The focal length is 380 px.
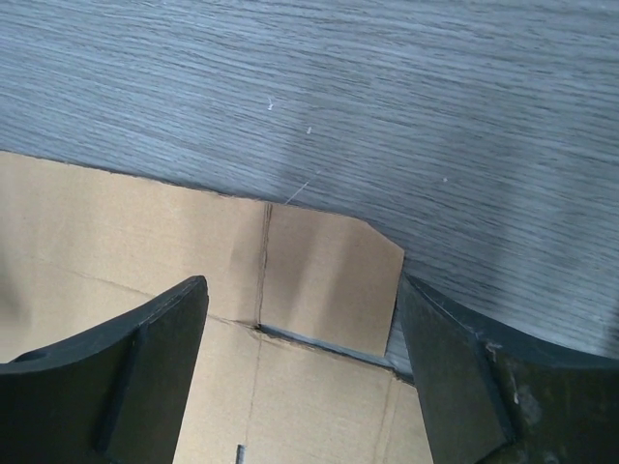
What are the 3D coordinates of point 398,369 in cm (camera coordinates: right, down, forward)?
(3.9, 5.5, 15.6)

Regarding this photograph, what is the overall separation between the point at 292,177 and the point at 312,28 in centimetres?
6.0

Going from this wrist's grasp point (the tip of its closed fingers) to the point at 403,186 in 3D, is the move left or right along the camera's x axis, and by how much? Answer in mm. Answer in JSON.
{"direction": "right", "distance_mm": 41}

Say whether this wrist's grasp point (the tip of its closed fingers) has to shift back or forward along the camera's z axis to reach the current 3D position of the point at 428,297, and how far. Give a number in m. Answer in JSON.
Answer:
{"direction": "back", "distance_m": 0.033}

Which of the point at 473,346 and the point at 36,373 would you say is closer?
the point at 36,373

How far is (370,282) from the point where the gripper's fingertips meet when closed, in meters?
0.03

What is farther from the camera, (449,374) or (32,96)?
(32,96)

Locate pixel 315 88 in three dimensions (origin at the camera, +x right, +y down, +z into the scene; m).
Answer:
(0.005, -0.061, 0.155)

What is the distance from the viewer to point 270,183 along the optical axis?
6.55 inches

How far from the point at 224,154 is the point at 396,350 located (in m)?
0.11

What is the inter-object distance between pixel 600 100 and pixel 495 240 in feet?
0.18

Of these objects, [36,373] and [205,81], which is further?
[205,81]

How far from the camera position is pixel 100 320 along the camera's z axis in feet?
0.68

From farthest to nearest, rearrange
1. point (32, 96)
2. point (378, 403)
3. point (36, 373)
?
1. point (32, 96)
2. point (378, 403)
3. point (36, 373)

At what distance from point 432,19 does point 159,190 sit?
0.459 feet

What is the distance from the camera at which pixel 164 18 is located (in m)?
0.18

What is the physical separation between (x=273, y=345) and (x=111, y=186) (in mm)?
117

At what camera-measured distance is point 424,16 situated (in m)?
0.14

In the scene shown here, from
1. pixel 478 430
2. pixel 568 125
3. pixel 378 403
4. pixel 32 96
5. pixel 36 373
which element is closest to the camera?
pixel 36 373

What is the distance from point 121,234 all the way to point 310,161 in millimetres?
109

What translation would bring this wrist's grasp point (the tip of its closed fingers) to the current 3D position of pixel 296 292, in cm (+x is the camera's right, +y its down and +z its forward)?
(-0.1, 0.7, 1.7)

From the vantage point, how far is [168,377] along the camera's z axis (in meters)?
0.11

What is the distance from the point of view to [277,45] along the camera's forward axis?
0.521ft

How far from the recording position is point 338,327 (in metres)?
0.16

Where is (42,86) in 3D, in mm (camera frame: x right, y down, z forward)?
(-144, -82, 206)

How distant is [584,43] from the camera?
0.405 feet

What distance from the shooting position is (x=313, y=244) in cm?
16.2
